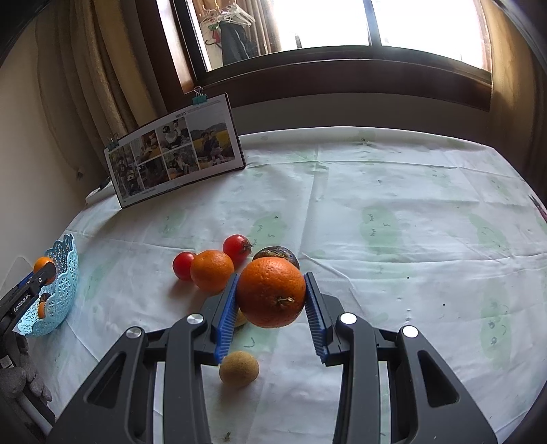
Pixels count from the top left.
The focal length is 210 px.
Guess how far the spot at column 375, row 268 is from the lens.
1: 0.106 m
2: 0.165 m
3: 0.257 m
2: 0.165 m

Guess how far the spot at column 323, row 81 is from the lens.
1: 1.120 m
2: 0.250 m
3: 0.529 m
3: 0.529 m

Guess how far the spot at column 251, row 198 is from the lens.
1: 0.533 m
2: 0.150 m
3: 0.283 m
3: 0.283 m

Guess how far the spot at column 317, row 152 is from the lens.
1: 0.762 m
2: 0.512 m
3: 0.344 m
3: 0.344 m

Guess how far the spot at column 243, row 168 is from the lens.
1: 0.360 m
2: 0.165 m
1: 0.360 m

Guess how far the spot at column 139, row 239 is from the lens.
1: 0.124 m
2: 0.083 m
3: 0.185 m
4: 0.277 m
4: 0.277 m

What is the distance between the camera and the spot at column 376, row 357?
1: 0.026 m
2: 0.216 m
3: 0.053 m
4: 0.107 m
3: 0.053 m

